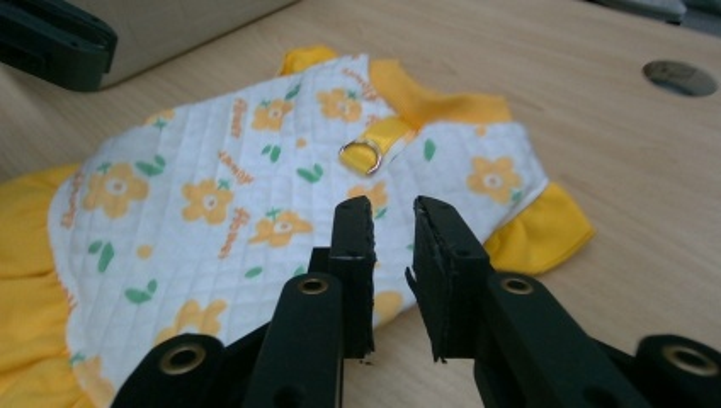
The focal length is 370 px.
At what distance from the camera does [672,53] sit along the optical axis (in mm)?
301

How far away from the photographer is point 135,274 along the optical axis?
173 millimetres

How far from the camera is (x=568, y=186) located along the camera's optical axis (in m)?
0.215

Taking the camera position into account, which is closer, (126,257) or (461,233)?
(461,233)

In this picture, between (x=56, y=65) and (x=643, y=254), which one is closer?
(x=56, y=65)

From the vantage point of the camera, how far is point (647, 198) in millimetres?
209

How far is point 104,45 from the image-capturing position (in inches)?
6.95

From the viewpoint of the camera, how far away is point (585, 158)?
0.751ft

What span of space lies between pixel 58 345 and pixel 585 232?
0.247 meters

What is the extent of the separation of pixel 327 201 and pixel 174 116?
0.116m

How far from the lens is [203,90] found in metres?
0.283

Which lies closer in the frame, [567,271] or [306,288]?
[306,288]

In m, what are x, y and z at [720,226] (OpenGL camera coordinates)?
(0.192, -0.012, -0.196)

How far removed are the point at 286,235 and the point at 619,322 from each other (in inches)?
6.24

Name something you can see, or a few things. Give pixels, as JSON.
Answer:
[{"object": "metal ring", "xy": [361, 157]}]

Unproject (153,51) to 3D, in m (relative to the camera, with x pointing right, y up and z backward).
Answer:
(-0.166, 0.122, -0.296)

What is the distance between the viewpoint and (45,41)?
0.159 m

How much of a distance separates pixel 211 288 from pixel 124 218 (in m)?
0.067
